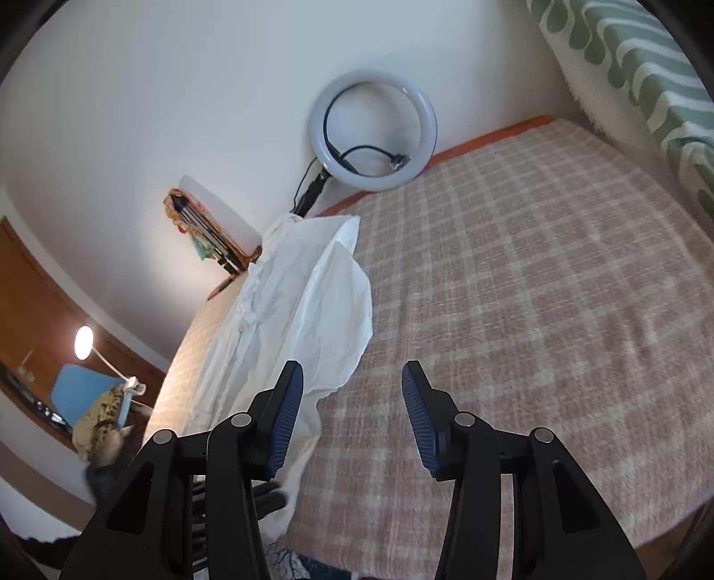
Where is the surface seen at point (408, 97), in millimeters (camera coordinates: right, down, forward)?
(93, -324, 354)

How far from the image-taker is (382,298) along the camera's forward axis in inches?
12.06

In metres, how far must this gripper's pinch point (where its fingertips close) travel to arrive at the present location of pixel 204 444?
0.08

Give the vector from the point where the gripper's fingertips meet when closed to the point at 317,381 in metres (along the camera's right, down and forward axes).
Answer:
(-0.037, 0.052, 0.140)

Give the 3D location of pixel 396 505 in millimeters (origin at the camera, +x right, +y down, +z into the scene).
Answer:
(31, 149, 149)

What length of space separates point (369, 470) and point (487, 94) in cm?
58.6

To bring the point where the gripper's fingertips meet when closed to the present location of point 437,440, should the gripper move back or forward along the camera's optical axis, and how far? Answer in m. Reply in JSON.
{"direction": "back", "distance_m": 0.062}

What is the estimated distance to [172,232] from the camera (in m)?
0.75

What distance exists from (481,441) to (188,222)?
790mm

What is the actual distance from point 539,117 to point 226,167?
706 mm

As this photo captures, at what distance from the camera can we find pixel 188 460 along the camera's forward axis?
0.197ft

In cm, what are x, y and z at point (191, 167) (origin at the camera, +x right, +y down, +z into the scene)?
(-42.2, -33.6, 57.1)

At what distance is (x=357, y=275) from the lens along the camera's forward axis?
327 mm

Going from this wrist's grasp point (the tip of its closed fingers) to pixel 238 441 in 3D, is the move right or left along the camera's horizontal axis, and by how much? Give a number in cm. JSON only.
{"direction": "left", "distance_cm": 3.4}

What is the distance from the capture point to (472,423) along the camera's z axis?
0.229 feet

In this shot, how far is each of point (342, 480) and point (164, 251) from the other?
3.213 feet

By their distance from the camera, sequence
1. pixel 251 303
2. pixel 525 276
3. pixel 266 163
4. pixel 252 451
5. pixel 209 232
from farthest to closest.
pixel 209 232 → pixel 266 163 → pixel 251 303 → pixel 525 276 → pixel 252 451

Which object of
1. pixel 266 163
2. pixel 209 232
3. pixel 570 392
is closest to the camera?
pixel 570 392

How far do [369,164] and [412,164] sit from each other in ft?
0.34

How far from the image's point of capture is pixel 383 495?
0.16 meters

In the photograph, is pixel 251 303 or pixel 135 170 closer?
pixel 251 303

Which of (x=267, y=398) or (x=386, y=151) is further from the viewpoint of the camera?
(x=386, y=151)

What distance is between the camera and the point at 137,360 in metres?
1.39

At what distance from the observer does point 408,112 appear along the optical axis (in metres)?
0.41

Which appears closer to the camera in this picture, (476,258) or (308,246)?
(476,258)

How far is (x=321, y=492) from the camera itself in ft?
0.62

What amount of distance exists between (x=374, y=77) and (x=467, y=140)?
0.21 meters
